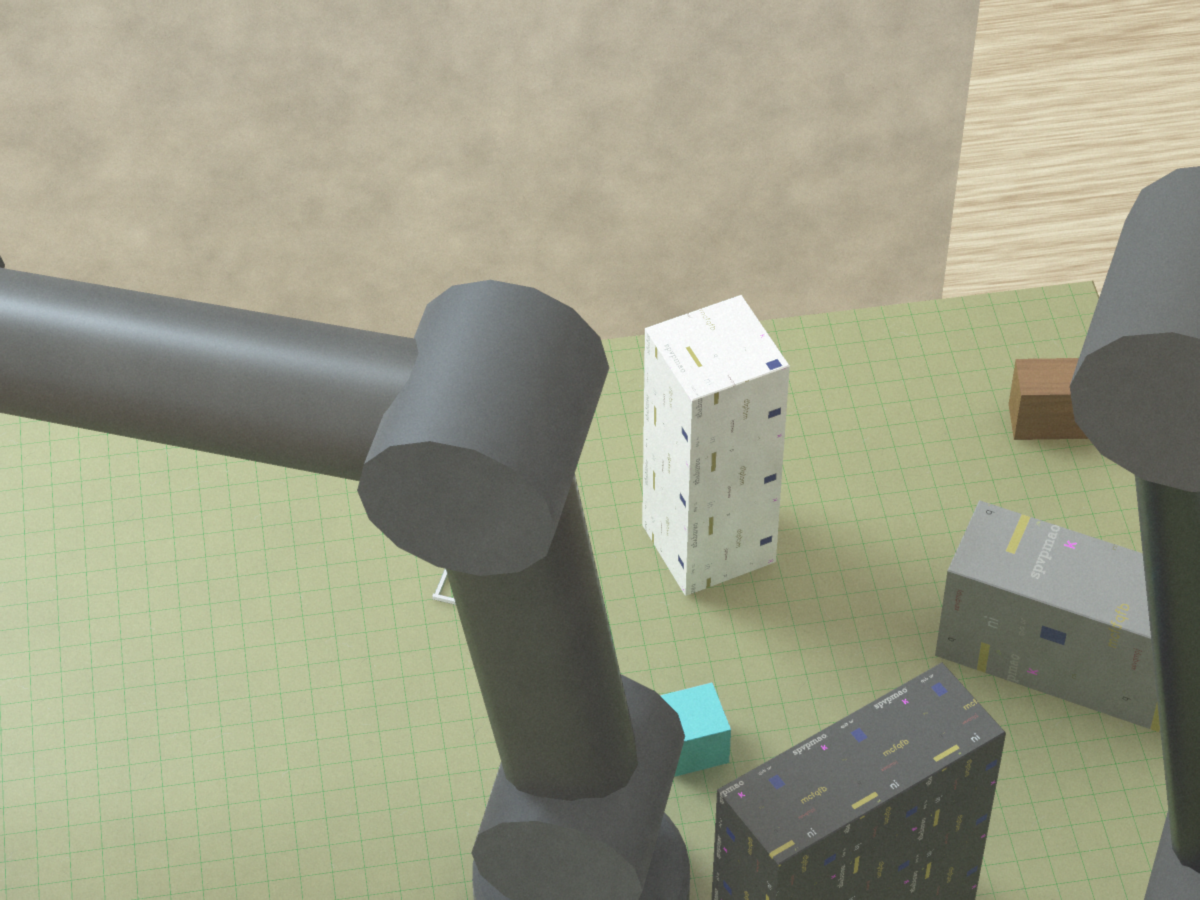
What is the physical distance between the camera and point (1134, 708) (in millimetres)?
1815

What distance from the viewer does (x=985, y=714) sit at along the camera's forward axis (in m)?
1.588

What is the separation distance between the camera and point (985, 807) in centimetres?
163.3

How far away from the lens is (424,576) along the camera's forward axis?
6.249 feet

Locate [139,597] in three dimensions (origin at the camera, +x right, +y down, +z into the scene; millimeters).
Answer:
(-303, 97, 1894)

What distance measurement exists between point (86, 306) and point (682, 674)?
0.541 metres

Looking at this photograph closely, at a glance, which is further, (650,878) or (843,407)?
(843,407)

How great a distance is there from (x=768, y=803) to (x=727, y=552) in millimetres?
349

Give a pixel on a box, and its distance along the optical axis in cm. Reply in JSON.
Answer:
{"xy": [713, 443], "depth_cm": 178.4}

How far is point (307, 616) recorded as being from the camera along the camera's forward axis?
1.884m

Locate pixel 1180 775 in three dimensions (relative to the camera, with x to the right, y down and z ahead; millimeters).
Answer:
(288, 162, 1428)

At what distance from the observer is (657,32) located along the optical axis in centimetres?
231.3

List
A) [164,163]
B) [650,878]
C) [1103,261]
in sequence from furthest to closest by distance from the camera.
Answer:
[1103,261], [164,163], [650,878]

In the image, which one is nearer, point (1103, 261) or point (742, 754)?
point (742, 754)

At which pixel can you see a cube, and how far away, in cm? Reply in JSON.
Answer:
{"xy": [701, 728], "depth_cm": 178.1}

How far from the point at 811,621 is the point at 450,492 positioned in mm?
547

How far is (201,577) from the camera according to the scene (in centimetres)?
190.5

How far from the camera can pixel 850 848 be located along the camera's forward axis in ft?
5.133

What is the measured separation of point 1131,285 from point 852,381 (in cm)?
80.9
